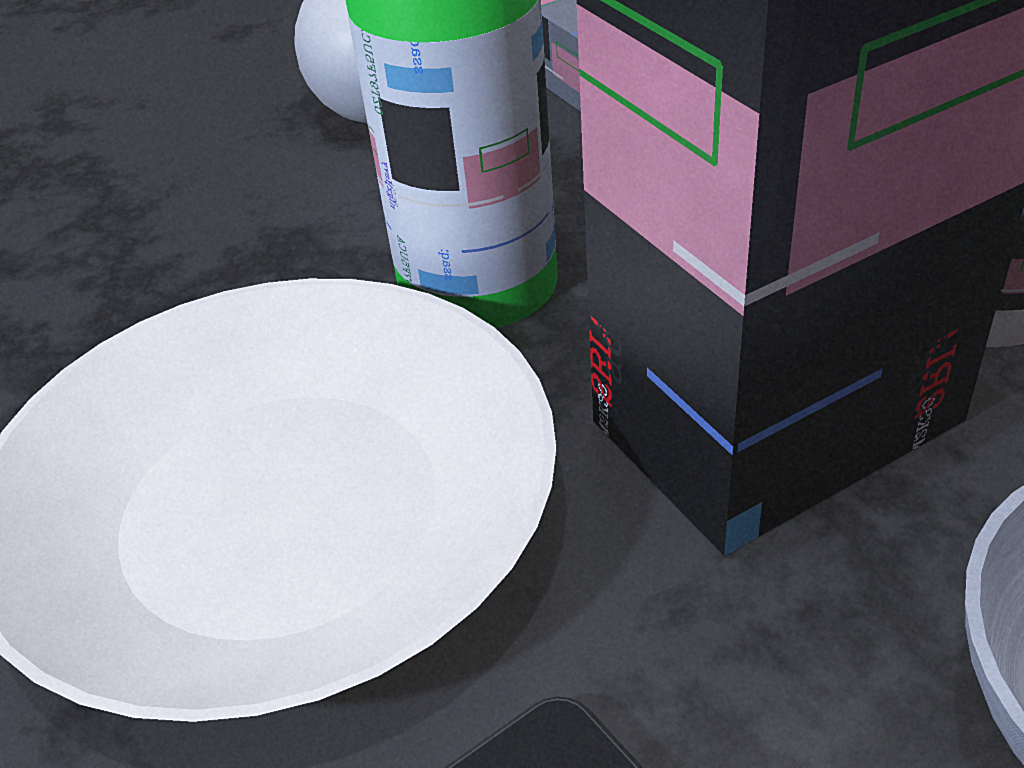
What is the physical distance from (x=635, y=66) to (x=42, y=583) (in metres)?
0.202

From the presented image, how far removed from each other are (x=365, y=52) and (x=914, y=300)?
0.554 ft

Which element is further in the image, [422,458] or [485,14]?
[422,458]

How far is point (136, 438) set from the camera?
0.348m

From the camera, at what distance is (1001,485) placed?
31.8cm

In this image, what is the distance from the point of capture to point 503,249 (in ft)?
1.203

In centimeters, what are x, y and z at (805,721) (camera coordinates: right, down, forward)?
(7.0, 8.1, 27.0)

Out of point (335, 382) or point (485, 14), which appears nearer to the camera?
point (485, 14)

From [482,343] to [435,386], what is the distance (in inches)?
0.79

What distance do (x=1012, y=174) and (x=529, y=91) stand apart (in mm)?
138

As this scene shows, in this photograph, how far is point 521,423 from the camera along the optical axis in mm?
322

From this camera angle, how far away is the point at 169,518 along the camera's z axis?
0.328m

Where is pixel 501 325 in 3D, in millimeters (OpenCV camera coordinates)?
(-4, -20, 387)

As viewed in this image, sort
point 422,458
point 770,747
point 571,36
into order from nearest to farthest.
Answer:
point 770,747
point 422,458
point 571,36

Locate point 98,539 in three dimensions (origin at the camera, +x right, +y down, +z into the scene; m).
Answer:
(-0.118, 0.044, 0.321)

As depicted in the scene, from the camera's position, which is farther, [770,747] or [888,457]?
[888,457]

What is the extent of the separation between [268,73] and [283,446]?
10.26 inches

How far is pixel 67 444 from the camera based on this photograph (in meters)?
0.337

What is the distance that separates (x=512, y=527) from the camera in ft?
0.960

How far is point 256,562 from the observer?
31.3cm

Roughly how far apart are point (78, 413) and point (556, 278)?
165mm

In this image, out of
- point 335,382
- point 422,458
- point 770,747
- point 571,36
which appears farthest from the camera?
point 571,36

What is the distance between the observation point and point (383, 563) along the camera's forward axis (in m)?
0.310
